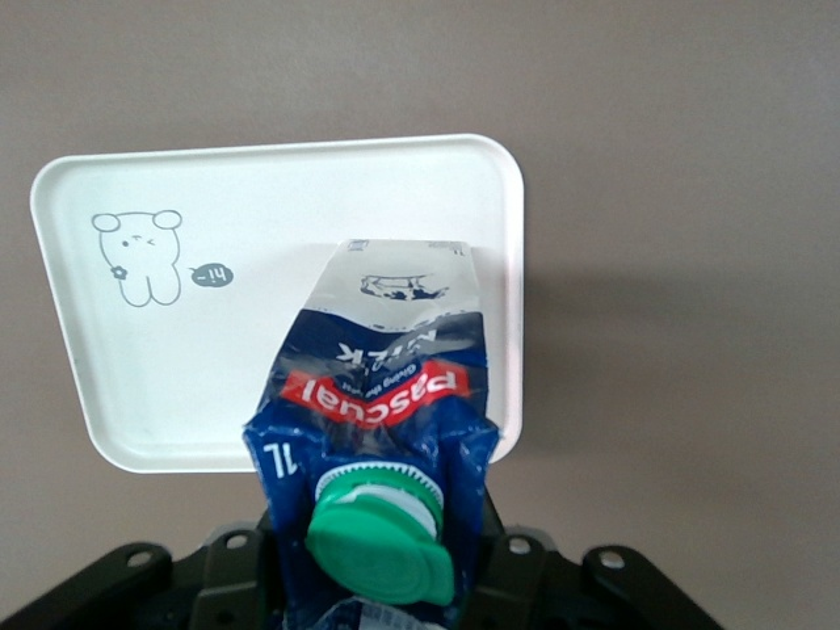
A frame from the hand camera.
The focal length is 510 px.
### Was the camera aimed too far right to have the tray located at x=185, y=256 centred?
yes

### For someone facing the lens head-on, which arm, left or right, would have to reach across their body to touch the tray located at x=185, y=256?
left

